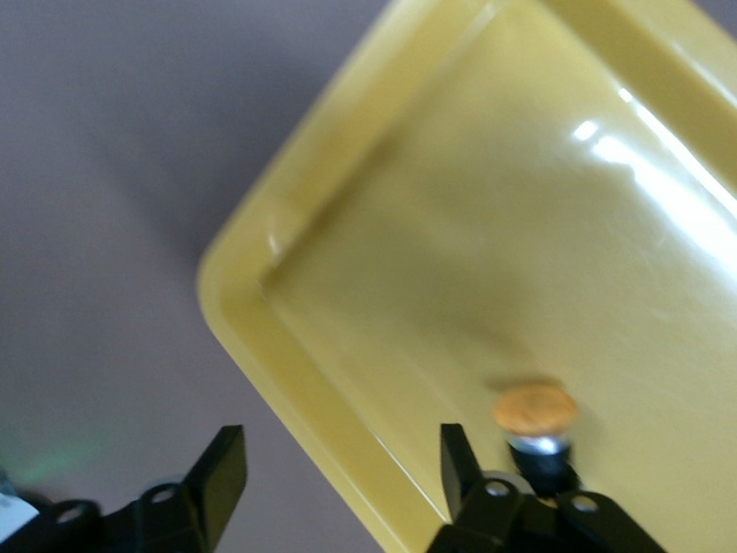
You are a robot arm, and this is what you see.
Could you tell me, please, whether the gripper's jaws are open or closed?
Open, with a gap between them.
Distance from camera: which is greater, the yellow tray seen at x=289, y=347 or the spot at pixel x=251, y=466?
spot at pixel x=251, y=466
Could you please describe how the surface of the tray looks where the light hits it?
It is smooth and glossy, with bright white reflections.
how far away is the spot at pixel x=143, y=177 from the camera in this shot
I need it in inches.
12.0
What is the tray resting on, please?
A plain greyish surface.
does the spot at pixel x=303, y=283 sit further than 4.5 in away from the lens
Reply YES or NO.
YES
